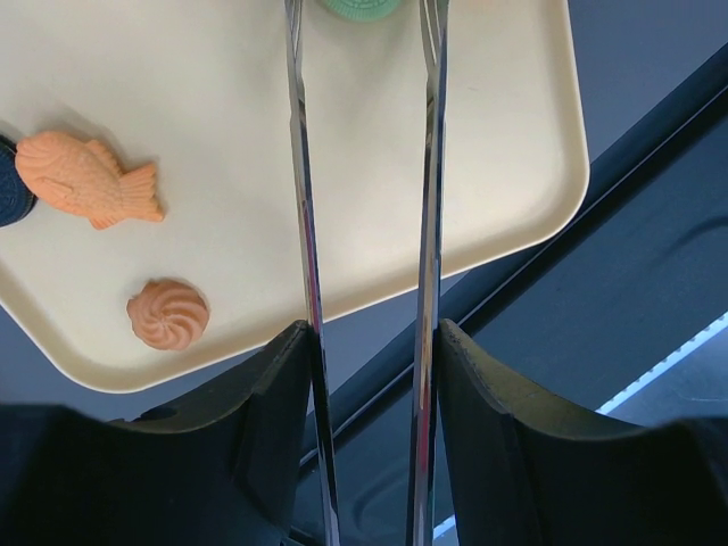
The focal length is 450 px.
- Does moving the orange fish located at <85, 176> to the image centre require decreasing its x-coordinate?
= no
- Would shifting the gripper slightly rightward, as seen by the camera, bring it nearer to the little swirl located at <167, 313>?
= no
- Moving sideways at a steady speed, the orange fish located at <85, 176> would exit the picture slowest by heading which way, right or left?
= right
